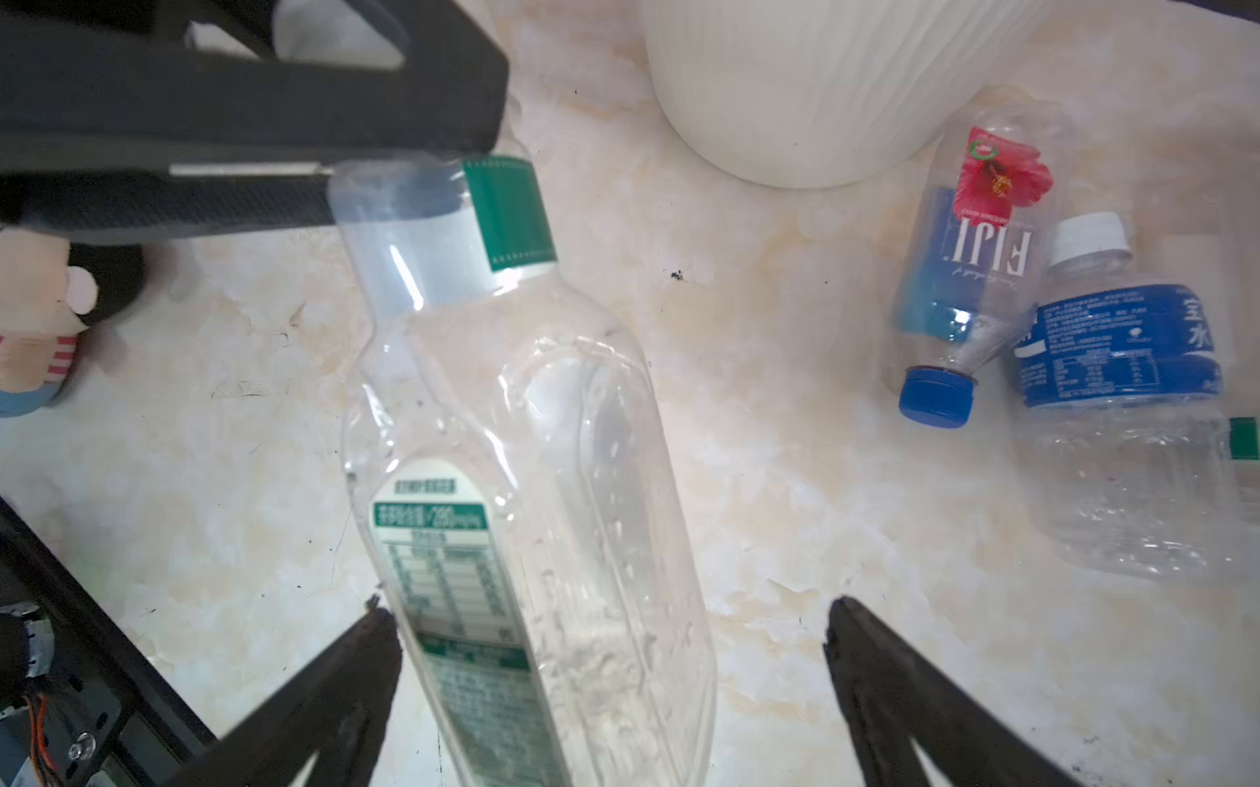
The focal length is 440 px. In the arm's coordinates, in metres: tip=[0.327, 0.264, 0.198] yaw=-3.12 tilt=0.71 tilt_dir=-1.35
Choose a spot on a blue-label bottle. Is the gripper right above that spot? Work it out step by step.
Blue-label bottle: pixel (1117, 355)
Where the gripper would land: (658, 533)
Error right in the image ~ 0.211 m
Error up in the image ~ 0.078 m
Image right, in the arm's axes = (cos(yaw), sin(yaw)) = (cos(-3.12), sin(-3.12)) = (-1.000, -0.022)
Image up, in the arm's axes = (-sin(yaw), cos(yaw)) = (0.022, -1.000)
Move = error right * image right + error up * image up = 0.211 * (-1.000, -0.022) + 0.078 * (0.022, -1.000) = (-0.209, -0.083) m
New position = tip + move = (0.327, 0.264) + (-0.209, -0.083) = (0.118, 0.181) m
Length of the move = sqrt((-0.209)**2 + (-0.083)**2) = 0.225 m
Lined up (within 0.02 m)? 0.225 >= 0.02, so no
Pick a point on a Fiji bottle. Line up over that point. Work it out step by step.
Fiji bottle: pixel (955, 273)
Where the gripper would land: (658, 533)
Error right in the image ~ 0.156 m
Error up in the image ~ 0.123 m
Image right, in the arm's axes = (cos(yaw), sin(yaw)) = (cos(-3.12), sin(-3.12)) = (-1.000, -0.022)
Image up, in the arm's axes = (-sin(yaw), cos(yaw)) = (0.022, -1.000)
Move = error right * image right + error up * image up = 0.156 * (-1.000, -0.022) + 0.123 * (0.022, -1.000) = (-0.153, -0.126) m
New position = tip + move = (0.327, 0.264) + (-0.153, -0.126) = (0.174, 0.138) m
Length of the move = sqrt((-0.153)**2 + (-0.126)**2) = 0.198 m
Lined up to begin with (within 0.02 m)? 0.198 >= 0.02, so no
